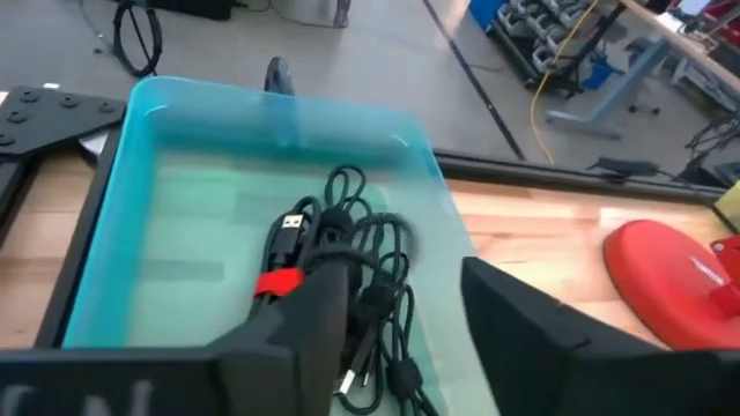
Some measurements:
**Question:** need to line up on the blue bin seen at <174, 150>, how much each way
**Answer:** About 0.151 m left and 0.006 m up.

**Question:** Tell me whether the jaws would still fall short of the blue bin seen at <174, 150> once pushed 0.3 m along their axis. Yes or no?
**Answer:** no

